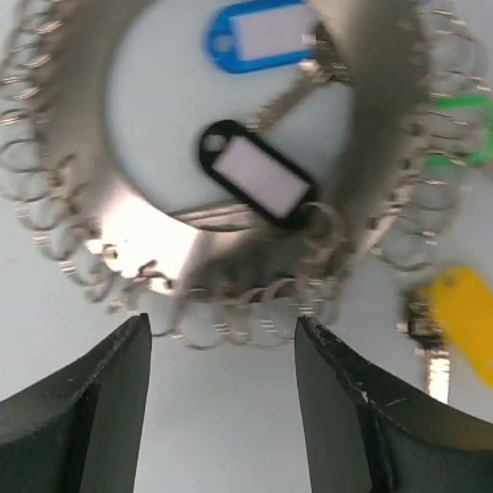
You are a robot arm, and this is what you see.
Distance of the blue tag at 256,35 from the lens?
approx. 17.8 centimeters
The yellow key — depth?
approx. 18.1 centimeters
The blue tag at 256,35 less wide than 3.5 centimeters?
yes
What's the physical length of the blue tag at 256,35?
approx. 3.8 centimeters
